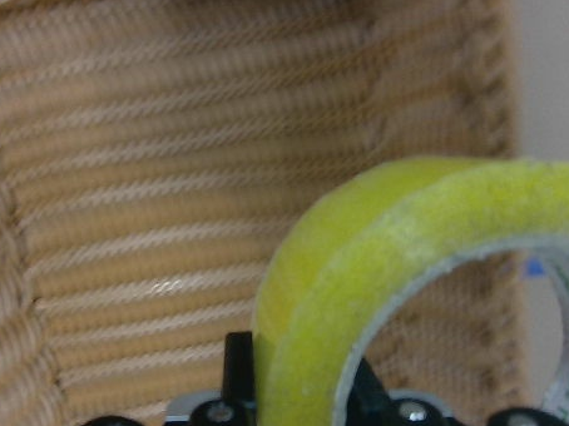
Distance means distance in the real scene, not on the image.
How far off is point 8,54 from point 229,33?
3.93 inches

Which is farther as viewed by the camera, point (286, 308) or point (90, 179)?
point (90, 179)

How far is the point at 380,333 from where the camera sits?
0.302 meters

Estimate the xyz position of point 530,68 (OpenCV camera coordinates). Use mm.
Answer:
(124, -73, 304)

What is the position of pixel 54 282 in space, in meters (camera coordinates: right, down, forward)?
(-0.112, 0.034, 0.280)

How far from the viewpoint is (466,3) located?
0.216m

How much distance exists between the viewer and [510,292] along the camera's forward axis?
8.61 inches

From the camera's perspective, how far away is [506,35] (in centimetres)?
21.4

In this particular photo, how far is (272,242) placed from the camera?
292mm

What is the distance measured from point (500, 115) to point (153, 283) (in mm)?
174

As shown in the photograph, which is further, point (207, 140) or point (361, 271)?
point (207, 140)

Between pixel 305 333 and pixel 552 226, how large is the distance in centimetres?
5.4

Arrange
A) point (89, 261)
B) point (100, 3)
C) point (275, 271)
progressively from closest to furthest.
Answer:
point (275, 271), point (100, 3), point (89, 261)

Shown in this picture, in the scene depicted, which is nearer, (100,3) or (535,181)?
(535,181)

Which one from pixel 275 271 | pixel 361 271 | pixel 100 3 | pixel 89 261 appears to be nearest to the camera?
pixel 361 271

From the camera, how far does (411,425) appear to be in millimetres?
108

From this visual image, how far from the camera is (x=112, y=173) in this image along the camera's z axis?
275mm

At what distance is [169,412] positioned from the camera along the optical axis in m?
0.112

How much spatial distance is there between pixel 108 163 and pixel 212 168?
4.9cm

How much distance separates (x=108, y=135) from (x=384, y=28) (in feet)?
0.443

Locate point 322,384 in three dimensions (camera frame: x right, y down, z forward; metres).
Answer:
(0.008, 0.035, 0.120)

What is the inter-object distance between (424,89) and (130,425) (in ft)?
0.620

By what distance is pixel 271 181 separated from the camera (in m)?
0.286
